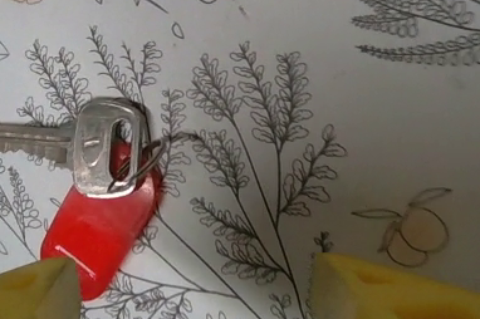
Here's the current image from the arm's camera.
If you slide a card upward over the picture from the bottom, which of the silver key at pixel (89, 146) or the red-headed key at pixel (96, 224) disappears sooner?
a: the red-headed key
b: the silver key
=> a
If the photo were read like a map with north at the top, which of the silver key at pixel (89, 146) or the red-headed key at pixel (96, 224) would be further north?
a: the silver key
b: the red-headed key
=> a
